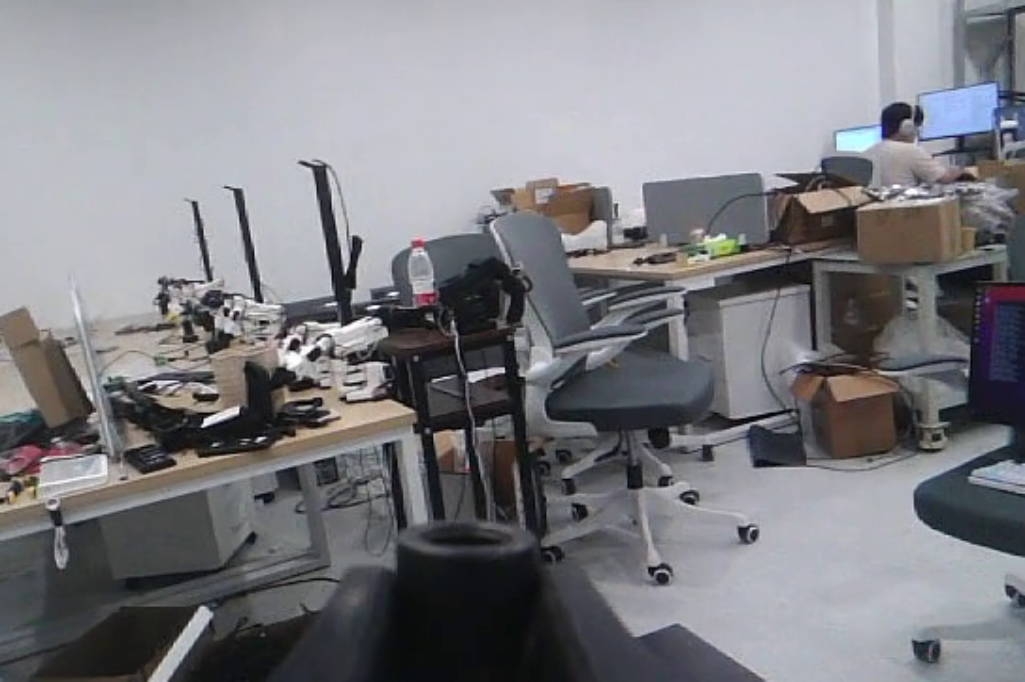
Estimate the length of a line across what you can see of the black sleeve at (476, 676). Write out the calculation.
Physical size ≈ 1.5 cm
Edges: (395, 673), (525, 678)
Size in pixels = sqrt((525 - 395)^2 + (678 - 673)^2) = 130 px
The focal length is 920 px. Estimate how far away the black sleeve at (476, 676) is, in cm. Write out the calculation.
Distance = focal length * physical size / size in pixels = 920 * 1.5 / 130 = 10.6 cm
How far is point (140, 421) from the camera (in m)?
2.125
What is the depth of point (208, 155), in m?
4.150
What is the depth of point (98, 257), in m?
4.050
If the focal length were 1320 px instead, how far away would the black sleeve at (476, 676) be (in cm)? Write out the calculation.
Distance = focal length * physical size / size in pixels = 1320 * 1.5 / 130 = 15.2 cm
